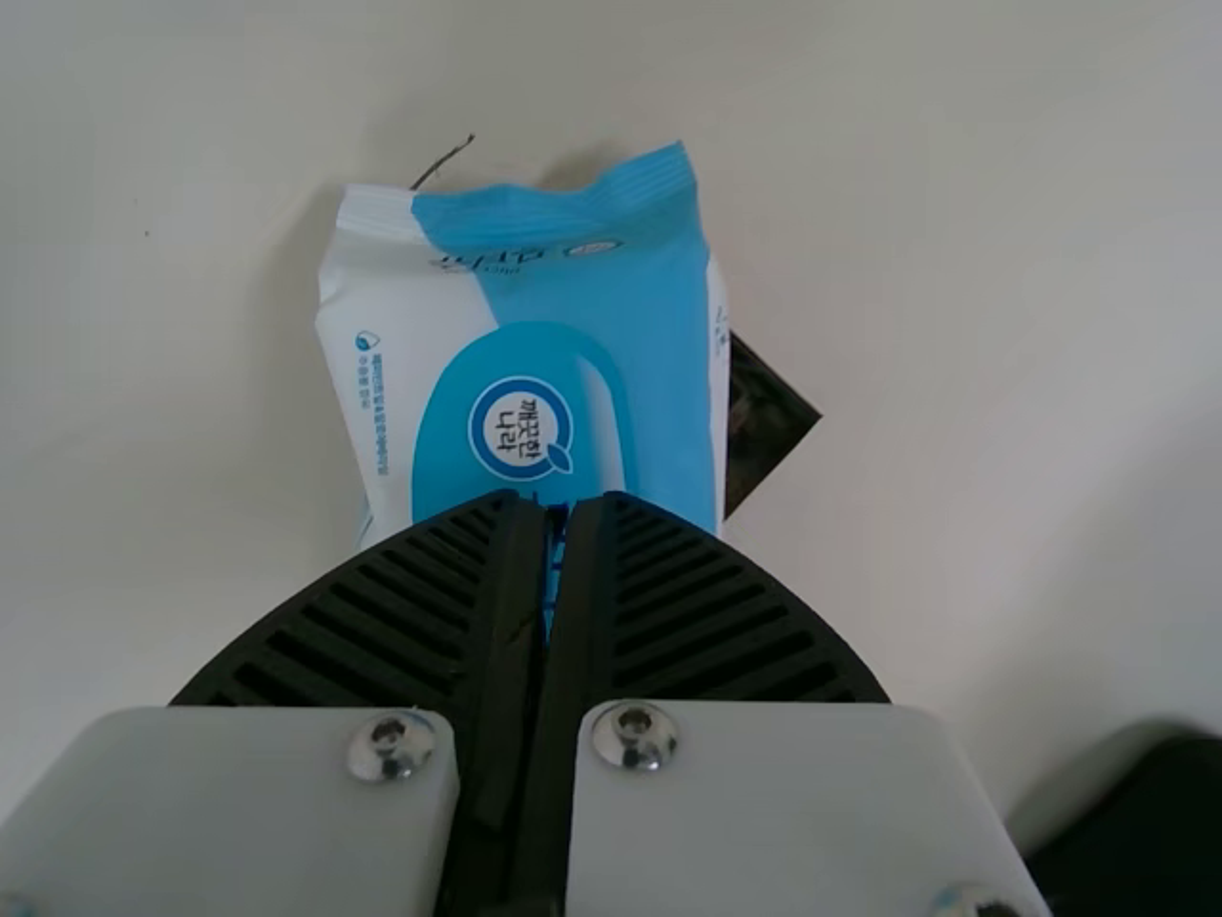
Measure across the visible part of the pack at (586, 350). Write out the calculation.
Real size ~ 7.8 cm
Edges: (334, 383), (728, 333)
Size in the image = sqrt((728 - 334)**2 + (383 - 333)**2) = 397 px
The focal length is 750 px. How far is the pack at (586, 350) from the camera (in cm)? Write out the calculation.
Distance from the camera = focal length * real size / size in the image = 750 * 7.8 / 397 = 14.7 cm
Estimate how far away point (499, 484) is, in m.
0.140
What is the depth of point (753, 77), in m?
0.178
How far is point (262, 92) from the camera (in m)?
0.175
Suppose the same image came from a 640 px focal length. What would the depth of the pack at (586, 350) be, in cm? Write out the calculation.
Distance from the camera = focal length * real size / size in the image = 640 * 7.8 / 397 = 12.6 cm
